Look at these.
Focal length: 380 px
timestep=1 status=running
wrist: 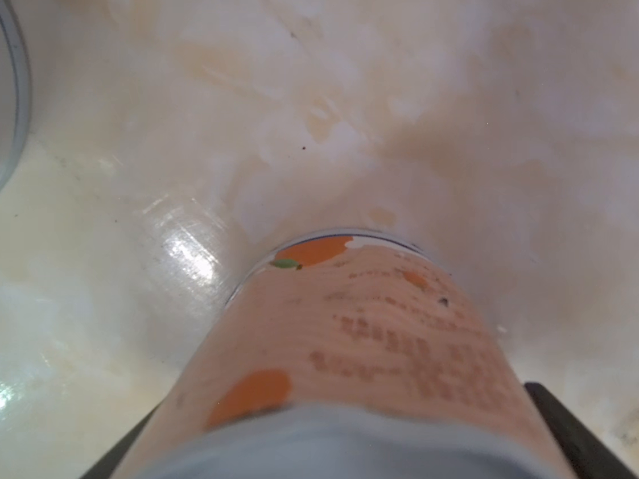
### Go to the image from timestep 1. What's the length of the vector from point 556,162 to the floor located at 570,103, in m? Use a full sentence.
distance from point 556,162 to the floor located at 570,103 is roughly 0.014 meters

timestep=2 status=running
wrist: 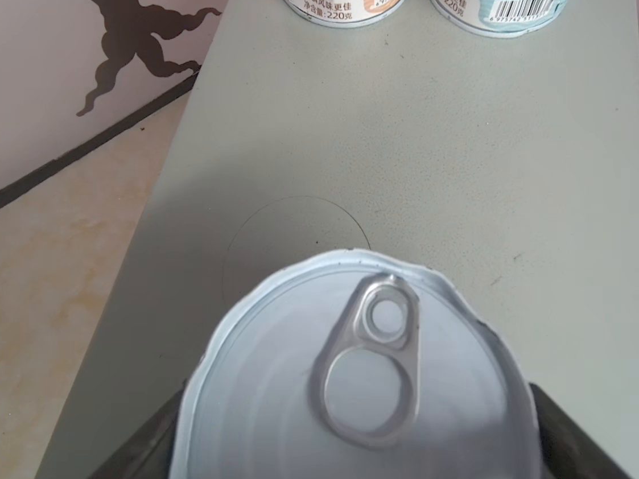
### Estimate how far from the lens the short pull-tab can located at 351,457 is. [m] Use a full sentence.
Seen from the camera, the short pull-tab can located at 351,457 lies at a depth of 0.080 meters.

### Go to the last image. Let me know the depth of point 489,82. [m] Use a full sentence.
The distance from the camera to point 489,82 is 0.168 meters.

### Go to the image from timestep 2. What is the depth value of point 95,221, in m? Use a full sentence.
The distance between the lens and point 95,221 is 0.563 meters.

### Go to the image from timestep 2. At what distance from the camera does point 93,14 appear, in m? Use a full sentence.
Point 93,14 lies at roughly 0.492 meters from the camera.

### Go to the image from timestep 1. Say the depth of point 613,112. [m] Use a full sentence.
From where the picture was taken, point 613,112 is about 0.086 meters away.

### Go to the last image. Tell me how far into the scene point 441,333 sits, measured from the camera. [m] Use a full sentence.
Point 441,333 sits 0.085 meters from the camera.

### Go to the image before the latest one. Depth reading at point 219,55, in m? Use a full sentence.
Seen from the camera, point 219,55 lies at a depth of 0.088 meters.

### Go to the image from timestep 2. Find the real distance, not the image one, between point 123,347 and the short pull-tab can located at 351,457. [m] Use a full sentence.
The short pull-tab can located at 351,457 lies at a distance from point 123,347 of about 0.110 meters.

